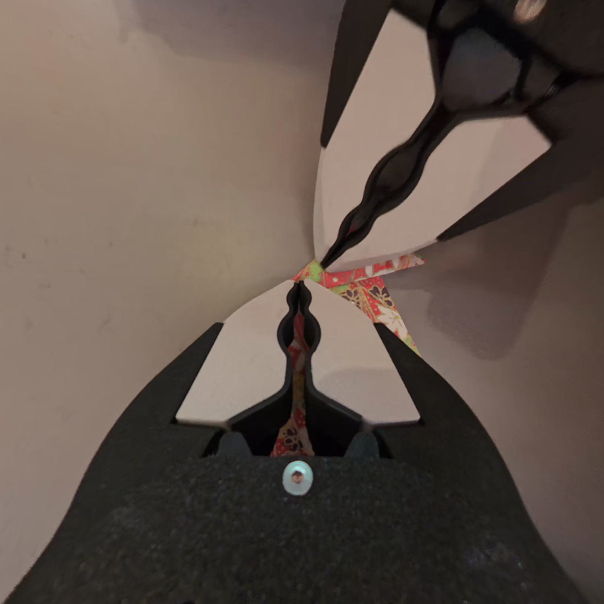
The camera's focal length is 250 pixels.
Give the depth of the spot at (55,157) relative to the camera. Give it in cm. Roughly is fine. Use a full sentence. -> From the viewpoint of this photo, the spot at (55,157) is 15 centimeters away.
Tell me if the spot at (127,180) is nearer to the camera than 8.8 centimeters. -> No
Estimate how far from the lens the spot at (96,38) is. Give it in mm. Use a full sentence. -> The spot at (96,38) lies at roughly 162 millimeters from the camera.
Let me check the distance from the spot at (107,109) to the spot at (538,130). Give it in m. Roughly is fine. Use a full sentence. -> The straight-line distance between the spot at (107,109) and the spot at (538,130) is 0.22 meters.
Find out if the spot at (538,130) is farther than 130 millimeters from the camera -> No
